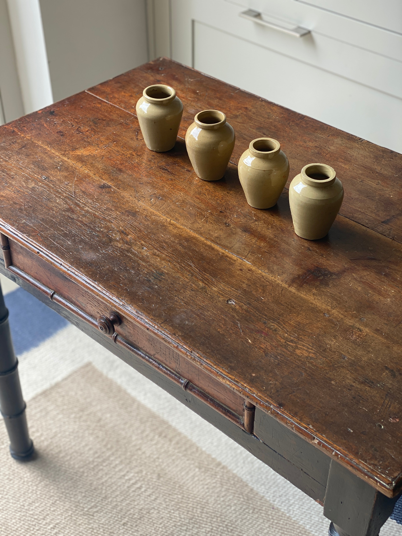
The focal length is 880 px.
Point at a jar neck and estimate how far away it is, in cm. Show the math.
Position in the image: (318, 175)
Edges: (300, 174), (336, 176)
Apparent span = sqrt((336 - 300)**2 + (176 - 174)**2) = 36 px
Real span ~ 5.8 cm
Depth = focal length * real span / apparent span = 880 * 5.8 / 36 = 141.8 cm
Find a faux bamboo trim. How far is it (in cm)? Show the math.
Position in the image: (134, 349)
Edges: (10, 265), (243, 426)
Apparent span = sqrt((243 - 10)**2 + (426 - 265)**2) = 283 px
Real span ~ 44.3 cm
Depth = focal length * real span / apparent span = 880 * 44.3 / 283 = 137.8 cm
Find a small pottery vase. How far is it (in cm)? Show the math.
Position in the image: (315, 200)
Edges: (309, 239), (320, 164)
Apparent span = sqrt((320 - 309)**2 + (239 - 164)**2) = 76 px
Real span ~ 12.2 cm
Depth = focal length * real span / apparent span = 880 * 12.2 / 76 = 141.3 cm
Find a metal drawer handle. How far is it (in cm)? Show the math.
Position in the image: (275, 27)
Edges: (239, 13), (306, 35)
Apparent span = sqrt((306 - 239)**2 + (35 - 13)**2) = 71 px
Real span ~ 18.4 cm
Depth = focal length * real span / apparent span = 880 * 18.4 / 71 = 228.1 cm
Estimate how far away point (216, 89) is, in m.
1.831
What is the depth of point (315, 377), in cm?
123.2
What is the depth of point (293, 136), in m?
1.675
